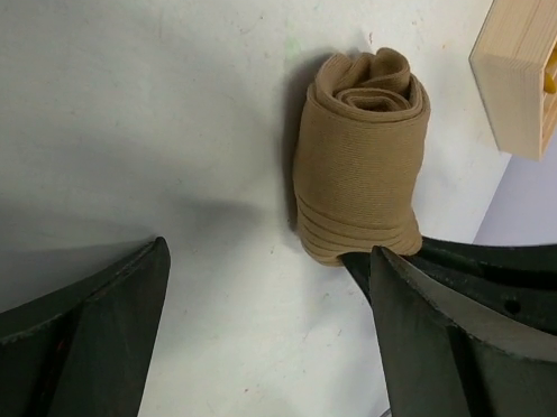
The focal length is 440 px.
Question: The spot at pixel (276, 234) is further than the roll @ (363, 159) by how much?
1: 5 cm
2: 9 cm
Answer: 1

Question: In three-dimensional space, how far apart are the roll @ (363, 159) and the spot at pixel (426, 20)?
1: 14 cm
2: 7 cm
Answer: 1

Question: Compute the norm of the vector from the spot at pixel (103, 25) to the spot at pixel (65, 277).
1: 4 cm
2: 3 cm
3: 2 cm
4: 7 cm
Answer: 4

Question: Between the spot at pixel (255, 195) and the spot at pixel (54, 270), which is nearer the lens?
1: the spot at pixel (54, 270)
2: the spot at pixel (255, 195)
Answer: 1

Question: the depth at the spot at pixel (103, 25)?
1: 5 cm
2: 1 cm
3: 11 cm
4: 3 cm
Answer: 3

